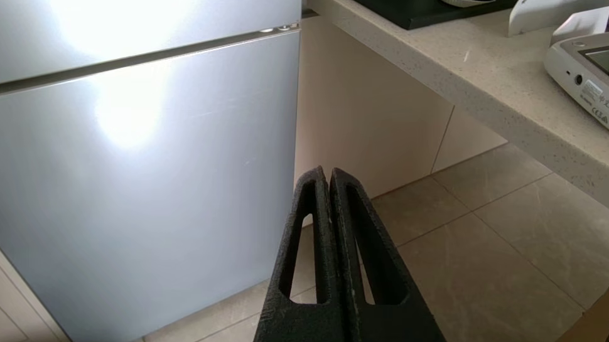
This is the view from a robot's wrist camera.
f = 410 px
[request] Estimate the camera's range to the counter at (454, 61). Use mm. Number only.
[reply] 576
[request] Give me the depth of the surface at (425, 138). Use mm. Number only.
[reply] 1345
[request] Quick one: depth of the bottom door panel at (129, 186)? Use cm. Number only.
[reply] 77.5
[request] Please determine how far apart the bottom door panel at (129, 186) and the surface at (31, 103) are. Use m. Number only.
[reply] 0.226
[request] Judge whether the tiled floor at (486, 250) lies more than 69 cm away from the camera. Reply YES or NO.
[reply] YES
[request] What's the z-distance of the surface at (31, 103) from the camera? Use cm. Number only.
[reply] 60.2
